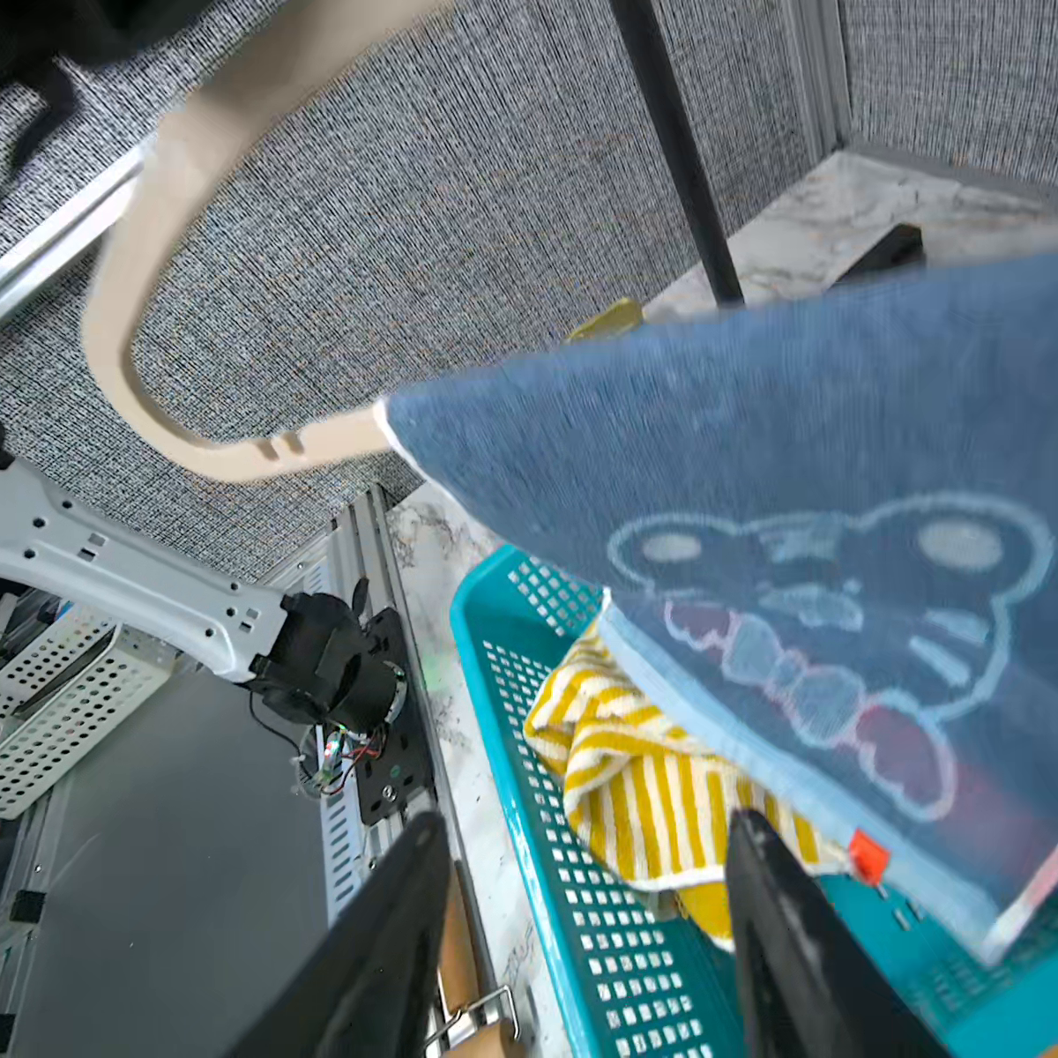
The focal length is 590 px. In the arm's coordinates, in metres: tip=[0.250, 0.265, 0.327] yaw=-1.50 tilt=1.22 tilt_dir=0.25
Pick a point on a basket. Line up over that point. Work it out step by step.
Basket: pixel (614, 972)
Spot straight below the gripper: (848, 1003)
Offset right in the picture ≈ -0.102 m
Offset up in the picture ≈ 0.008 m
Picture right, in the arm's axes = (cos(yaw), sin(yaw)) = (cos(-1.50), sin(-1.50)) = (0.071, -0.997)
Picture up, in the arm's axes = (-sin(yaw), cos(yaw)) = (0.997, 0.071)
Move = offset right × picture right + offset up × picture up = -0.102 × (0.071, -0.997) + 0.008 × (0.997, 0.071) = (0.001, 0.102) m
Goal = tip + move = (0.250, 0.265) + (0.001, 0.102) = (0.251, 0.367) m
Distance to move = √(0.001² + 0.102²) = 0.102 m
Already lined up (within 0.02 m)? 0.102 ≥ 0.02, so no
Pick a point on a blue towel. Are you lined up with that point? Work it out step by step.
Blue towel: pixel (907, 438)
Spot straight below the gripper: (848, 1003)
Offset right in the picture ≈ 0.072 m
Offset up in the picture ≈ 0.083 m
Picture right, in the arm's axes = (cos(yaw), sin(yaw)) = (cos(-1.50), sin(-1.50)) = (0.071, -0.997)
Picture up, in the arm's axes = (-sin(yaw), cos(yaw)) = (0.997, 0.071)
Move = offset right × picture right + offset up × picture up = 0.072 × (0.071, -0.997) + 0.083 × (0.997, 0.071) = (0.088, -0.066) m
Goal = tip + move = (0.250, 0.265) + (0.088, -0.066) = (0.338, 0.199) m
Distance to move = √(0.088² + (-0.066)²) = 0.110 m
Lined up (within 0.02 m)? 0.110 ≥ 0.02, so no
